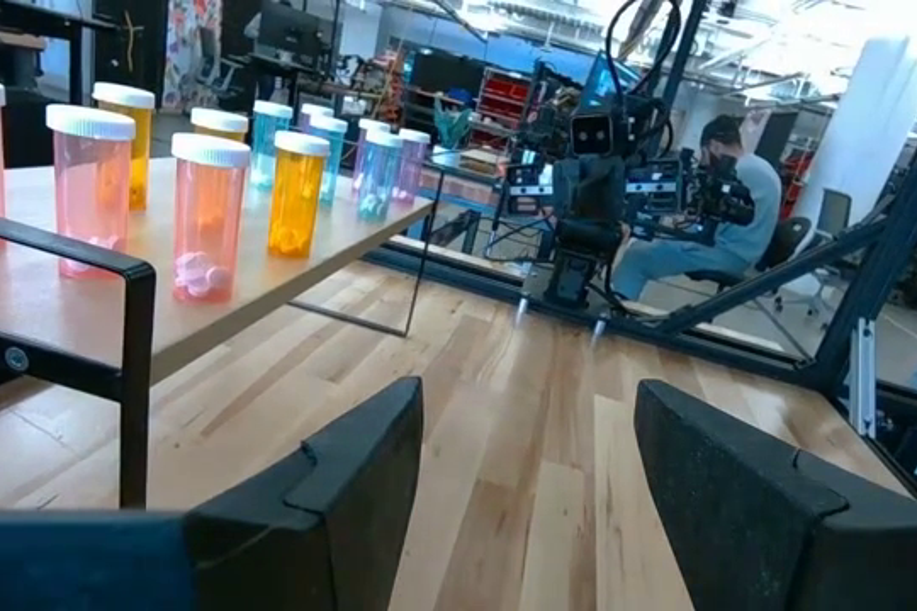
**Question:** vertical offset of the half-hidden white cap at (204, 150) from the tool axis in the tool frame, in inches? Use a full sentence.
**Answer:** To line the gripper up with the half-hidden white cap at (204, 150) in its own frame, it must move 1.7 in up.

**Question:** For alignment with the half-hidden white cap at (204, 150), what lateral step should the arm take, in inches? Use a full sentence.
**Answer:** Seen from the wrist camera, the half-hidden white cap at (204, 150) is offset from the fingertips by 4.4 in left.

**Question:** How far does the arm still need to advance before the fingertips are even with the half-hidden white cap at (204, 150), in inches? Use a full sentence.
**Answer:** In the pointing direction, the distance still to close between the jaws and the half-hidden white cap at (204, 150) is 4.2 in.

